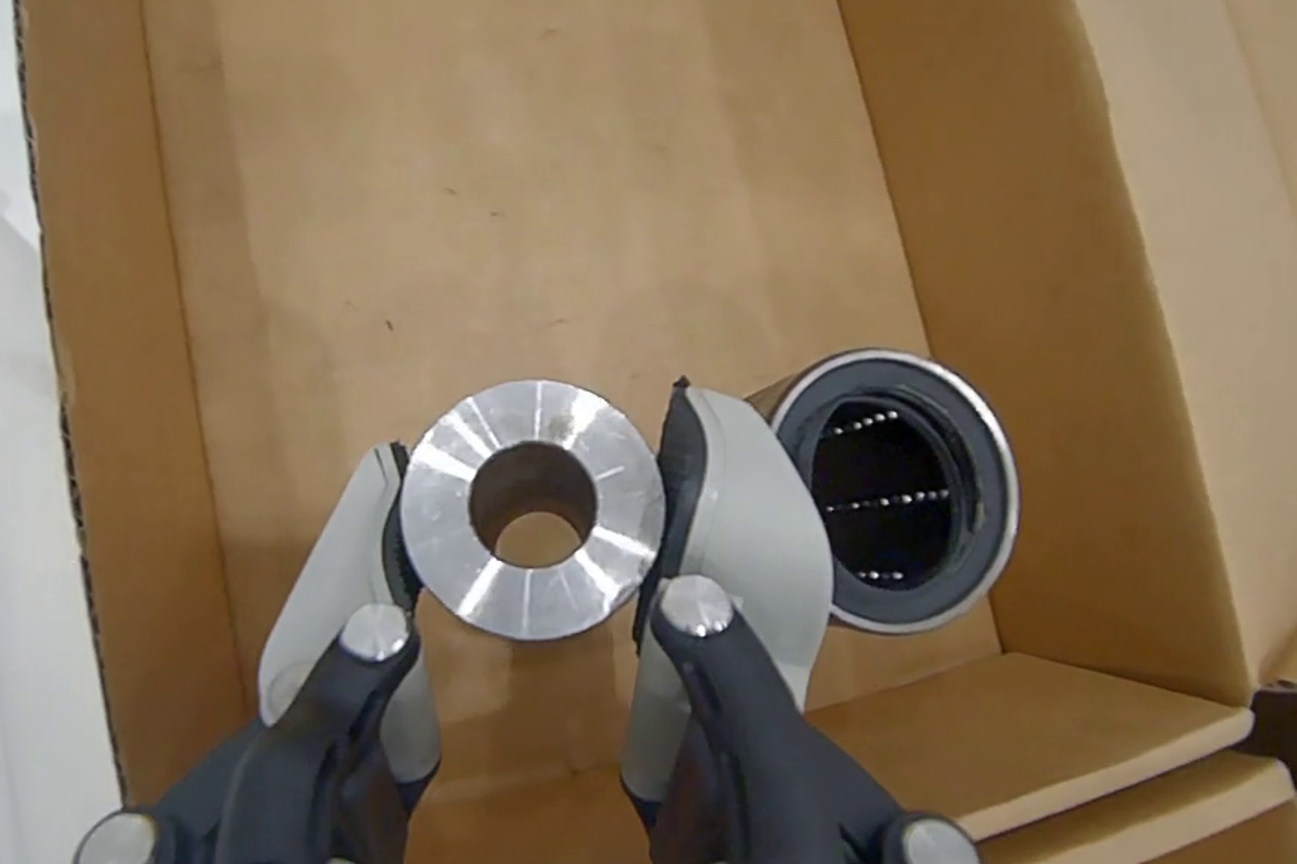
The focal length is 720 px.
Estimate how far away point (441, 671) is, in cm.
18.1
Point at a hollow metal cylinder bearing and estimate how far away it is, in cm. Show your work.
Location: (536, 446)
Edges: (401, 510), (663, 510)
Span in the image = 663 - 401 = 262 px
Real span ≈ 3.9 cm
Distance from the camera = focal length · real span / span in the image = 720 · 3.9 / 262 = 10.7 cm
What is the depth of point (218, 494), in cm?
17.7
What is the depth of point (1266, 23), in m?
0.263
